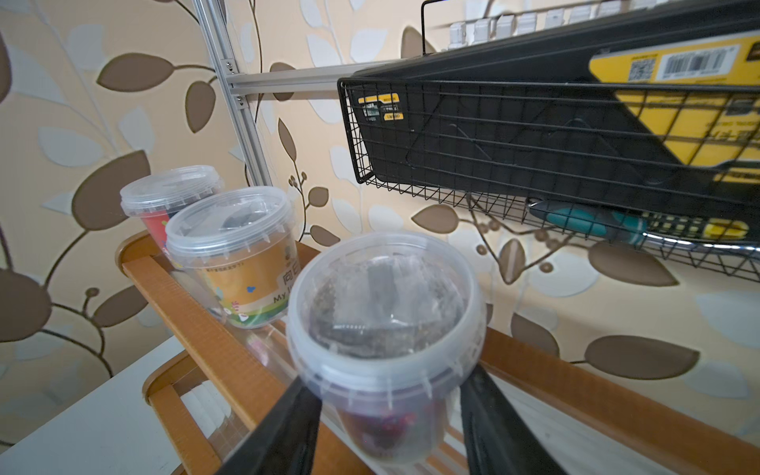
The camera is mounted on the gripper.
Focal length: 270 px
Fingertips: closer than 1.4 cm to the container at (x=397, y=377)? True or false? false
